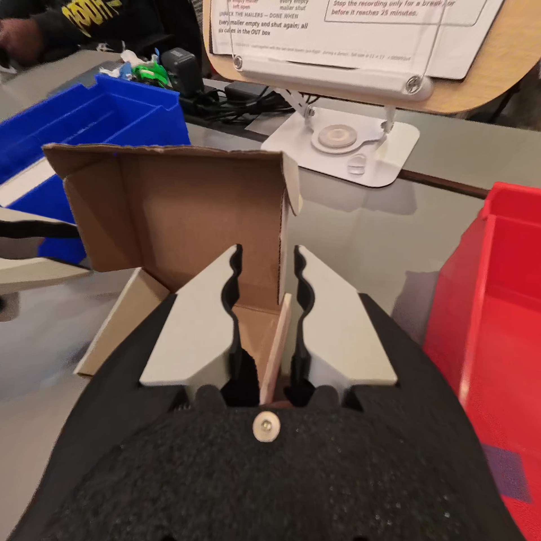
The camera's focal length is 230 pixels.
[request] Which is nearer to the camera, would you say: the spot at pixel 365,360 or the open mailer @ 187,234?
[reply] the spot at pixel 365,360
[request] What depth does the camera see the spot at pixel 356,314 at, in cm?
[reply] ~8.4cm
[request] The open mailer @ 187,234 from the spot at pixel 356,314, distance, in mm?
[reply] ~160mm
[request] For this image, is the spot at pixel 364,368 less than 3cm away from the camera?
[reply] nope
